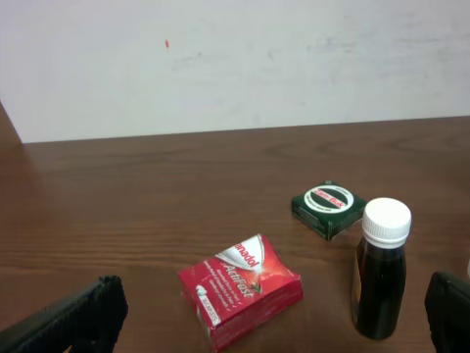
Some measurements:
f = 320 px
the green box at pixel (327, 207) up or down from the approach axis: Down
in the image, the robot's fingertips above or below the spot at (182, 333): Above
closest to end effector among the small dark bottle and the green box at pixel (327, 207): The small dark bottle
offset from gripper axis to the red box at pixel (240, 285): Left by 0.02 m and down by 0.12 m
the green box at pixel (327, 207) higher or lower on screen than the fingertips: Higher
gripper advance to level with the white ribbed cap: 0.10 m
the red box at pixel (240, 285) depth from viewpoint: 0.26 m
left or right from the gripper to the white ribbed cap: Right
